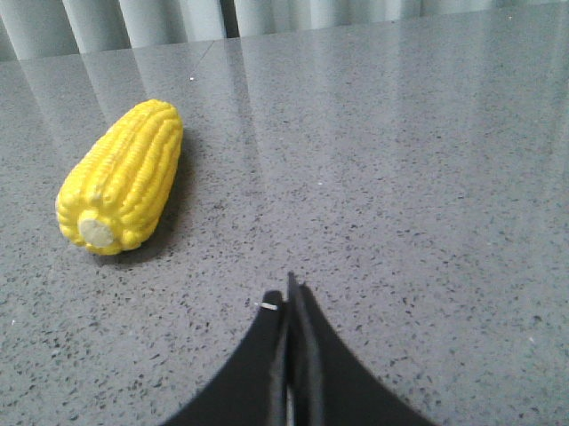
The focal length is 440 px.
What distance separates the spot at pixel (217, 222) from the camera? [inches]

10.2

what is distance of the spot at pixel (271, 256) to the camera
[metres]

0.228

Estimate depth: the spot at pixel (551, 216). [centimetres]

23.0

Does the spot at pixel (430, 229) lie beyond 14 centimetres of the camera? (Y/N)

Y

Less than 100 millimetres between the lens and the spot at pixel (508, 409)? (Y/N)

N

